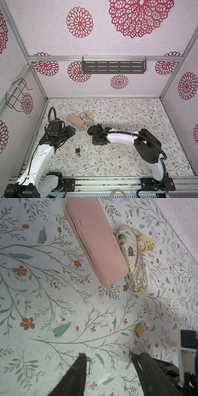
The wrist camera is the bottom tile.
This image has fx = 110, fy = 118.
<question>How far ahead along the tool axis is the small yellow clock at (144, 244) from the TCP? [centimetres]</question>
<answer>26.6 cm</answer>
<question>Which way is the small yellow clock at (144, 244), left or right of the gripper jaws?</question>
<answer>Right</answer>
